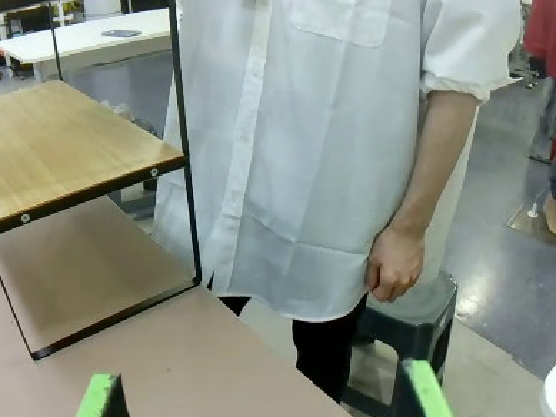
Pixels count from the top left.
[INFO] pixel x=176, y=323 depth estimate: 20.7 in
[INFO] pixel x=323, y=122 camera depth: 22.3 in
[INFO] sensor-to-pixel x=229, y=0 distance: 22.3 in
